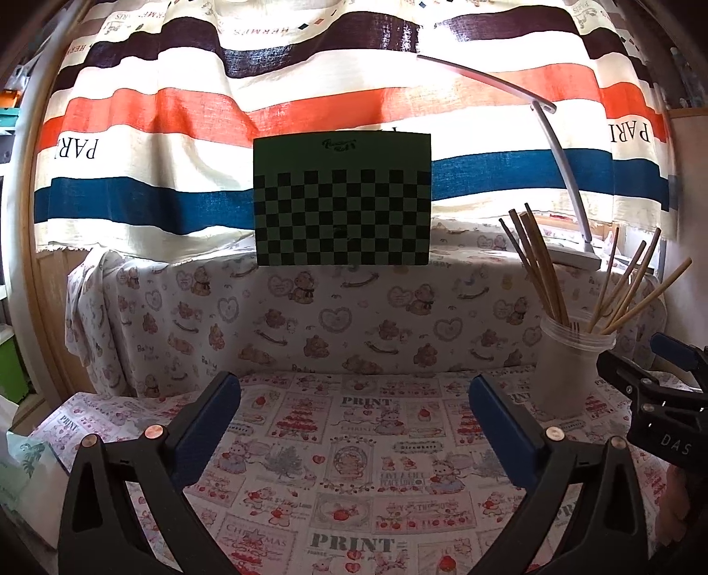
Operator: In terms of depth, which comes first from the camera: the chopsticks near [540, 266] or the surface at [210, 305]? Format: JSON
Robot: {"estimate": "chopsticks near [540, 266]"}
Operator: What's the z-distance of the striped curtain near [177, 133] from the camera in cm? No need to be exact. Format: JSON
Robot: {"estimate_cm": 24}
Operator: distance camera the green checkered box near [343, 199]
Give it in cm. No need to be exact. Format: JSON
Robot: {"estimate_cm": 24}
Operator: how far apart the green checkered box near [343, 199] and the surface at [210, 305]
Give it in cm. No need to be exact. Format: JSON
Robot: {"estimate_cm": 21}
Operator: Verify: the surface at [328, 337] has smaller depth from the camera than the surface at [295, 138]. Format: JSON
Robot: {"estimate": false}
Operator: Camera-to-surface at [412, 153] range in cm? No need to be exact. Format: JSON
Robot: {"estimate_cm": 23}
Operator: In this image, is the surface at [326, 503] over 23 cm away from the camera? Format: JSON
Robot: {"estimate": false}
